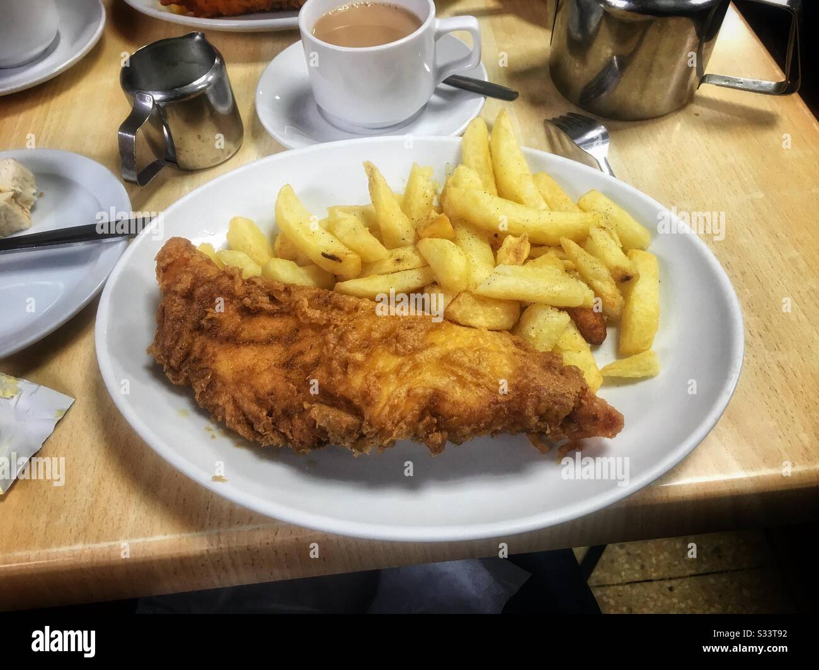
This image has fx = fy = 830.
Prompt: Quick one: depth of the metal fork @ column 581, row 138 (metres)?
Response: 0.508m.

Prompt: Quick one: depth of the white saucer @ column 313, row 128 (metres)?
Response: 0.523m.

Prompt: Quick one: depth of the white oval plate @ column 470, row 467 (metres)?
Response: 0.371m.

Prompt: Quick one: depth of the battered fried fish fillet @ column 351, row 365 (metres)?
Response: 0.363m.

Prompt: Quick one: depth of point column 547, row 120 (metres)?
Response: 0.531m.

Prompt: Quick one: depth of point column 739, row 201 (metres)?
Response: 0.481m.

